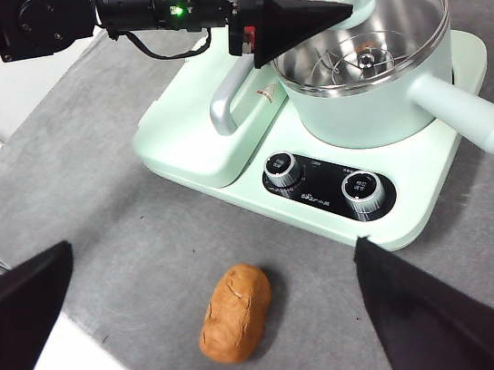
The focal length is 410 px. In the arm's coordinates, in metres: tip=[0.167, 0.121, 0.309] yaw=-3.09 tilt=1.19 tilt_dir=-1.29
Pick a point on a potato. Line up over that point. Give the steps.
Potato: at (234, 313)
Where the gripper would land: below the picture
Error right in the picture ~ -0.110 m
Error up in the picture ~ 0.089 m
Picture right, in the arm's axes = (cos(yaw), sin(yaw)) = (cos(-3.09), sin(-3.09)) = (-0.999, -0.052)
Picture up, in the arm's axes = (-sin(yaw), cos(yaw)) = (0.052, -0.999)
Move = error right * picture right + error up * picture up = -0.110 * (-0.999, -0.052) + 0.089 * (0.052, -0.999) = (0.115, -0.083) m
Goal = tip + move = (0.167, 0.121) + (0.115, -0.083) = (0.282, 0.038) m
Length of the move = sqrt(0.115**2 + (-0.083)**2) = 0.142 m
Lined up to begin with (within 0.02 m)? 0.142 >= 0.02, so no
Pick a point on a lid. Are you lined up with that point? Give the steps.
Lid: at (360, 20)
Where the gripper would land: below the picture
Error right in the picture ~ 0.075 m
Error up in the picture ~ 0.257 m
Picture right, in the arm's axes = (cos(yaw), sin(yaw)) = (cos(-3.09), sin(-3.09)) = (-0.999, -0.052)
Picture up, in the arm's axes = (-sin(yaw), cos(yaw)) = (0.052, -0.999)
Move = error right * picture right + error up * picture up = 0.075 * (-0.999, -0.052) + 0.257 * (0.052, -0.999) = (-0.062, -0.261) m
Goal = tip + move = (0.167, 0.121) + (-0.062, -0.261) = (0.105, -0.140) m
Length of the move = sqrt((-0.062)**2 + (-0.261)**2) = 0.268 m
Lined up (within 0.02 m)? 0.268 >= 0.02, so no
